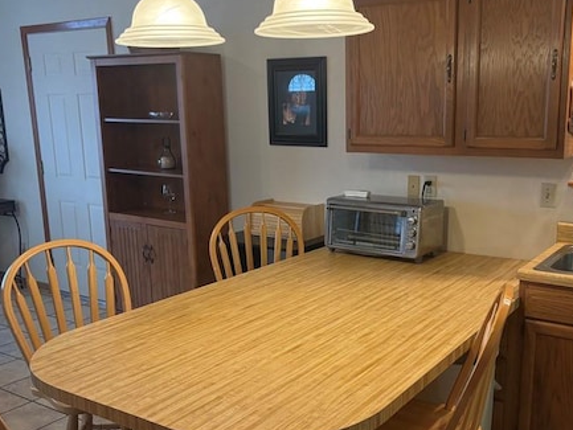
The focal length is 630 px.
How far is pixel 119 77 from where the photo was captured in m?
4.18

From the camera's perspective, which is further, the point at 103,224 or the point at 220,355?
the point at 103,224

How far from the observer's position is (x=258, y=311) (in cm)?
217

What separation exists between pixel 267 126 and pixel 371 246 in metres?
1.13

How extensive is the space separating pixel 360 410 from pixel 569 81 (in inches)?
66.2

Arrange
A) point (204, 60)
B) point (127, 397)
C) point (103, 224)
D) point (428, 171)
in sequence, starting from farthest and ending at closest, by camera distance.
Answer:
point (103, 224) → point (204, 60) → point (428, 171) → point (127, 397)

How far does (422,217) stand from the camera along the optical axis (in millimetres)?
2767

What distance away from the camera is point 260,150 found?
3748 millimetres

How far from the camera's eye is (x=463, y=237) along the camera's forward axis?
9.93 ft

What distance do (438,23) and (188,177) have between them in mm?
1691

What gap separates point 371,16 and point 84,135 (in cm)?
262

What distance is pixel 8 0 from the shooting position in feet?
16.3

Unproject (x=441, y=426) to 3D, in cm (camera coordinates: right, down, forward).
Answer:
(45, 61, 177)

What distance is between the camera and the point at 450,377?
2.17 m

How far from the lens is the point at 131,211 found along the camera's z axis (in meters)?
4.25

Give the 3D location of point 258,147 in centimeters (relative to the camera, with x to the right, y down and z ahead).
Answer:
(-16, -39, 375)

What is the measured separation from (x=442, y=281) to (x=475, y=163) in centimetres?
72

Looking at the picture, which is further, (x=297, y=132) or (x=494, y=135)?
(x=297, y=132)

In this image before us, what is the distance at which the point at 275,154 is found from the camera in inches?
145

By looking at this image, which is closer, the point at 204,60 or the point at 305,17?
the point at 305,17

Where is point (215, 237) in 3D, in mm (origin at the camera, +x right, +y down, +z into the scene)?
(-313, 101, 2837)

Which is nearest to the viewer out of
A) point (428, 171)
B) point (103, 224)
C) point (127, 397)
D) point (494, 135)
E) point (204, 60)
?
point (127, 397)

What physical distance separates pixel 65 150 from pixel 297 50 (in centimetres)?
222
